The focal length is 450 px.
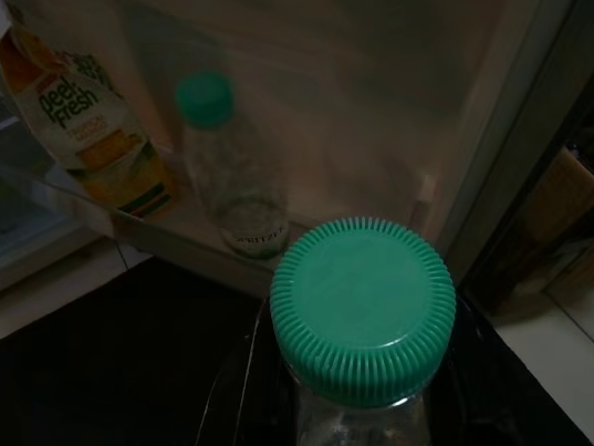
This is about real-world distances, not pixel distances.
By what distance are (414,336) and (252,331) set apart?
29mm

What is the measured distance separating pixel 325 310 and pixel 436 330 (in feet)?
0.056

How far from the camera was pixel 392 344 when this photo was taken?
0.066 meters

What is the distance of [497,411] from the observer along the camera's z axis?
0.063 metres

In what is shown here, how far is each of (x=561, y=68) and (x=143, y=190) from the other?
223 millimetres

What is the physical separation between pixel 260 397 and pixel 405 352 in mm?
23

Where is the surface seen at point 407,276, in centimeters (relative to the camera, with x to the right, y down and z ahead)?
(1.8, 0.9, 7.4)

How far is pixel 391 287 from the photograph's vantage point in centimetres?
7.3

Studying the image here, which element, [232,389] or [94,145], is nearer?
[232,389]

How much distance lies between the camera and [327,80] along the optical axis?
8.39 inches

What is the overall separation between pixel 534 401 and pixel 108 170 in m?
0.233

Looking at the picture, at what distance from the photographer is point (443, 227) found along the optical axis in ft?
0.652

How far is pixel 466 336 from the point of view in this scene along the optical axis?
0.242 feet

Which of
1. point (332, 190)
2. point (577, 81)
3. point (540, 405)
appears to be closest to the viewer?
point (540, 405)

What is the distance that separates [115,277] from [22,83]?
0.308m

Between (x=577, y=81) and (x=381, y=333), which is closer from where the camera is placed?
(x=381, y=333)

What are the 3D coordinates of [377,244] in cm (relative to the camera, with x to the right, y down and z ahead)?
(1.4, 0.4, 7.9)

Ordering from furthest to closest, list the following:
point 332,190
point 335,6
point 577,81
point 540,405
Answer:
1. point 332,190
2. point 335,6
3. point 577,81
4. point 540,405

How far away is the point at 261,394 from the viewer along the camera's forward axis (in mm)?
69

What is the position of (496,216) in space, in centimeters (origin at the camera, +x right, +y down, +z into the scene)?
(8.4, -0.3, 18.6)

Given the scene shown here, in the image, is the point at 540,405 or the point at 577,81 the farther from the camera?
the point at 577,81

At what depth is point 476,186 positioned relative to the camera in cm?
17.3

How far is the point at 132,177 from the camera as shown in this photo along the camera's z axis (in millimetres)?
259
